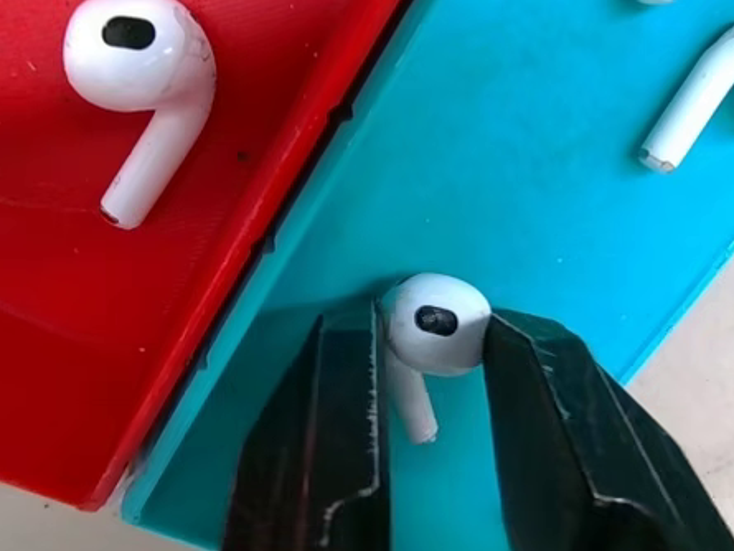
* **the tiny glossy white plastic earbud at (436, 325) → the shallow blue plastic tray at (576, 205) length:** 1.2 in
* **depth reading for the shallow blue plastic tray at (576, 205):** 4.0 in
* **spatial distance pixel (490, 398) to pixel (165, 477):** 1.8 in
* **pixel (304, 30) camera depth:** 3.5 in
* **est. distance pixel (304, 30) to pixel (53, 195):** 1.7 in
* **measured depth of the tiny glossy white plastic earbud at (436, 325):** 3.6 in
